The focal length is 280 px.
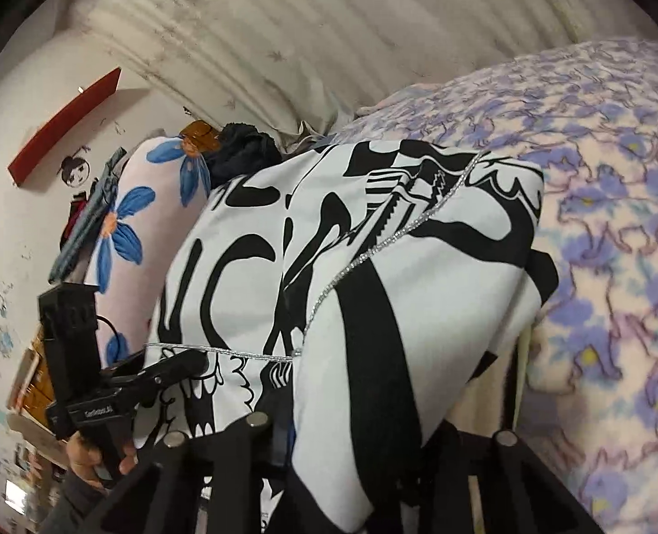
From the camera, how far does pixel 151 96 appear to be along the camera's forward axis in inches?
40.56

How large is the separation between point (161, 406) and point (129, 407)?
0.03 metres

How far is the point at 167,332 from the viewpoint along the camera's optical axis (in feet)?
0.56

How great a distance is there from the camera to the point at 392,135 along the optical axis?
1.868 feet

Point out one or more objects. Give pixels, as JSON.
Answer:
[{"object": "garment", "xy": [383, 298]}]

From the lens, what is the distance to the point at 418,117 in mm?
556

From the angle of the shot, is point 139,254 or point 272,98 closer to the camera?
point 139,254

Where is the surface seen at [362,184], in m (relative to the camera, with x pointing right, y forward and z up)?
(0.017, 0.137, 0.042)

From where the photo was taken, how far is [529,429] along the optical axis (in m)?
0.13

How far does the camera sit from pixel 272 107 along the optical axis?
950 mm

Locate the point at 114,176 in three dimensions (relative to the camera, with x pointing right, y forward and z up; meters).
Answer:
(-0.554, 0.536, 0.251)

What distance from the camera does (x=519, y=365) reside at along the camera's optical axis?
0.15 m

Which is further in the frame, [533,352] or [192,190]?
[192,190]

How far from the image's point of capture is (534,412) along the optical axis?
135mm

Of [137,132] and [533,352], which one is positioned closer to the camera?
[533,352]

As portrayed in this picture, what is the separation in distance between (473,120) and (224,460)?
543mm

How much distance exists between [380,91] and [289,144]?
0.41 meters
